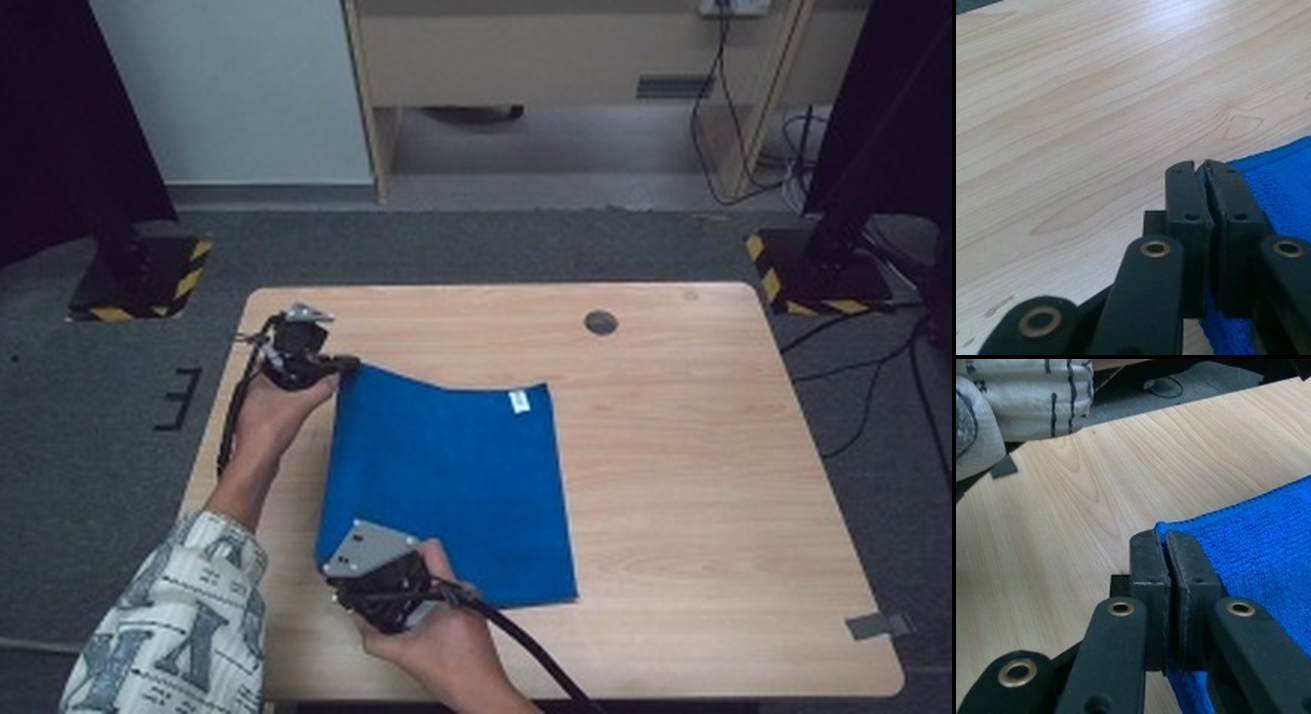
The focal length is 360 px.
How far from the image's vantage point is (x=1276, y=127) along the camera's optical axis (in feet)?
0.742

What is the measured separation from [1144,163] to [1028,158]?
0.224ft

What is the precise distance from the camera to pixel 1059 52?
0.839 ft

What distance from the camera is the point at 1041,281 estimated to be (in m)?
0.185

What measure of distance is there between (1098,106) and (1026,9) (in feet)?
0.357

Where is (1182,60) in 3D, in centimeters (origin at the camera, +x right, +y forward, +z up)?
(3.5, 25.2, 8.3)

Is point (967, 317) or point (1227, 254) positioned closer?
point (1227, 254)

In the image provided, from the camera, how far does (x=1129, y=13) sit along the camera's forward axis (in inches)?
10.78

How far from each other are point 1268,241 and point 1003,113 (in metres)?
0.199

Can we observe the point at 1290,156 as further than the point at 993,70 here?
No

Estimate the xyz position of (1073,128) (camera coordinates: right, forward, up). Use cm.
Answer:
(-3.7, 22.6, 3.0)

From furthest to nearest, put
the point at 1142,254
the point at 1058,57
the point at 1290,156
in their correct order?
the point at 1058,57, the point at 1290,156, the point at 1142,254

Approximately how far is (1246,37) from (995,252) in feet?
0.738

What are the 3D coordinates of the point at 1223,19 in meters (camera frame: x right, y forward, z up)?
(0.070, 0.272, 0.123)

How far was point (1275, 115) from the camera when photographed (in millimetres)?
230

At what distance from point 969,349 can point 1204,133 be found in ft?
0.550

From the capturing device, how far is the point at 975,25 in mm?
268

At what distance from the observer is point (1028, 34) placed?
264 mm

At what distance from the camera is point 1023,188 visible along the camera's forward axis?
0.683 feet

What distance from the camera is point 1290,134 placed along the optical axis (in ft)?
0.732

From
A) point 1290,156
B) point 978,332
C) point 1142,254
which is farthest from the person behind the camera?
point 1290,156

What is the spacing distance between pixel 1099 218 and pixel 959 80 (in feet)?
0.445

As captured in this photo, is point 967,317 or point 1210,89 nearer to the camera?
point 967,317
